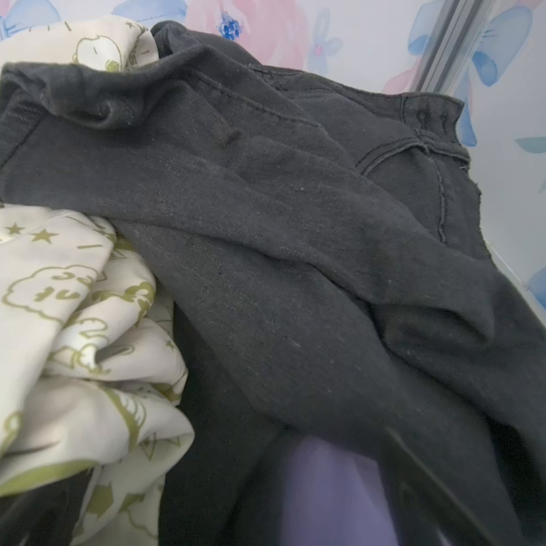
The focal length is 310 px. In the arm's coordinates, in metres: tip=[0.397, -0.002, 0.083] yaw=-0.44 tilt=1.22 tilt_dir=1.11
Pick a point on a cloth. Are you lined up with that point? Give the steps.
Cloth: pixel (3, 374)
Spot straight below the gripper: (228, 477)
Offset right in the image ≈ -0.055 m
Offset up in the image ≈ 0.006 m
Image right, in the arm's axes = (cos(yaw), sin(yaw)) = (cos(-0.44), sin(-0.44)) = (0.905, -0.426)
Image up, in the arm's axes = (-sin(yaw), cos(yaw)) = (0.426, 0.905)
Move = offset right * image right + offset up * image up = -0.055 * (0.905, -0.426) + 0.006 * (0.426, 0.905) = (-0.047, 0.029) m
New position = tip + move = (0.397, -0.002) + (-0.047, 0.029) = (0.350, 0.027) m
Distance to move = sqrt((-0.047)^2 + 0.029^2) = 0.055 m
Lined up (within 0.02 m)? 0.055 >= 0.02, so no
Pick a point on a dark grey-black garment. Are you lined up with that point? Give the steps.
Dark grey-black garment: pixel (289, 192)
Spot straight below the gripper: (228, 477)
Offset right in the image ≈ 0.028 m
Offset up in the image ≈ 0.106 m
Image right, in the arm's axes = (cos(yaw), sin(yaw)) = (cos(-0.44), sin(-0.44)) = (0.905, -0.426)
Image up, in the arm's axes = (-sin(yaw), cos(yaw)) = (0.426, 0.905)
Move = offset right * image right + offset up * image up = 0.028 * (0.905, -0.426) + 0.106 * (0.426, 0.905) = (0.070, 0.084) m
New position = tip + move = (0.397, -0.002) + (0.070, 0.084) = (0.467, 0.082) m
Distance to move = sqrt(0.070^2 + 0.084^2) = 0.109 m
Lined up (within 0.02 m)? 0.109 >= 0.02, so no
